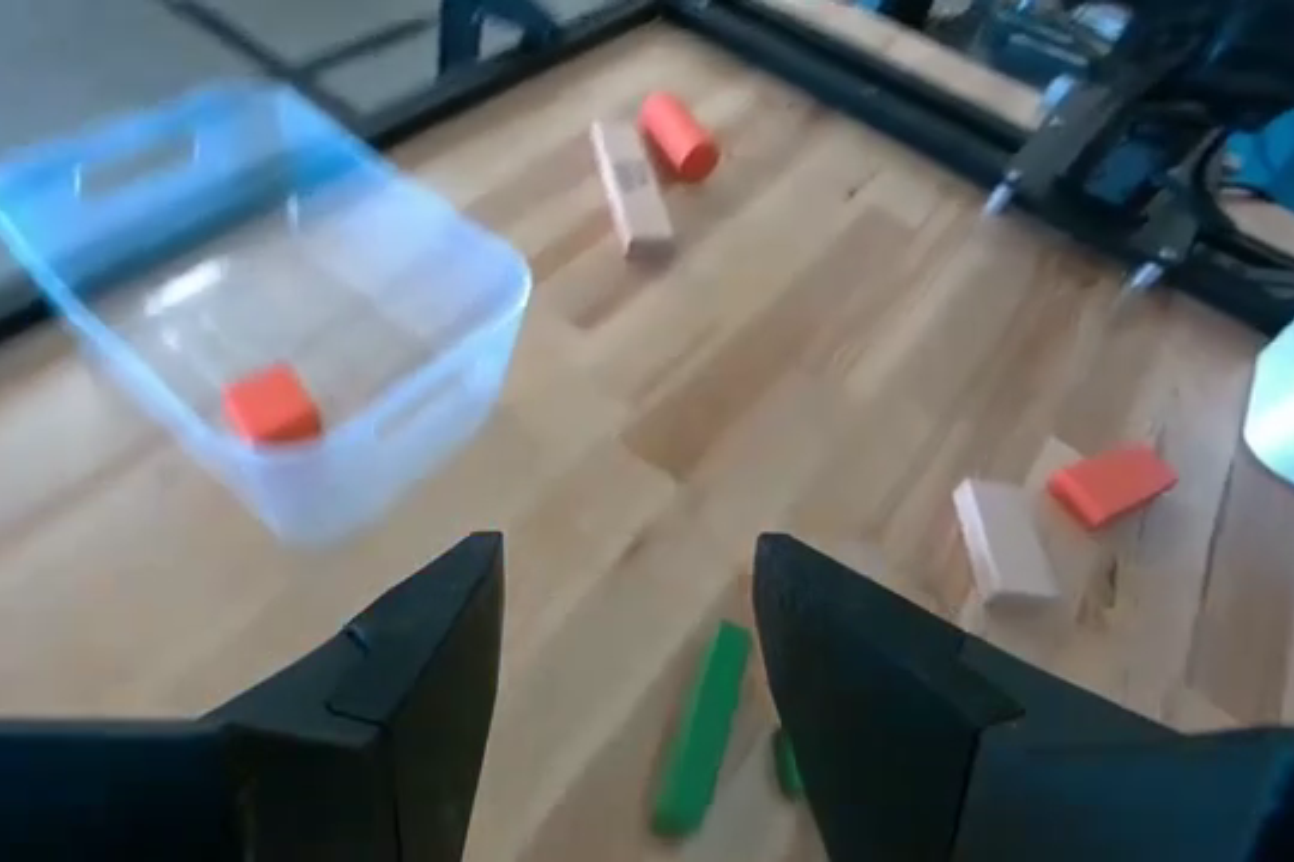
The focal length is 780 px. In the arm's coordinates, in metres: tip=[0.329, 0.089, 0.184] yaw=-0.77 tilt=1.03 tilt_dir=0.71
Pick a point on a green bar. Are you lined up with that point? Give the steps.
Green bar: at (703, 721)
Where the gripper would land if it went straight down: (516, 854)
Error right in the picture ≈ 0.064 m
Error up in the picture ≈ 0.041 m
Picture right, in the arm's axes = (cos(yaw), sin(yaw)) = (cos(-0.77), sin(-0.77)) = (0.718, -0.696)
Picture up, in the arm's axes = (-sin(yaw), cos(yaw)) = (0.696, 0.718)
Move = error right · picture right + error up · picture up = 0.064 · (0.718, -0.696) + 0.041 · (0.696, 0.718) = (0.074, -0.015) m
New position = tip + move = (0.329, 0.089) + (0.074, -0.015) = (0.403, 0.074) m
Length of the move = √(0.074² + (-0.015)²) = 0.076 m
Lined up (within 0.02 m)? 0.076 ≥ 0.02, so no
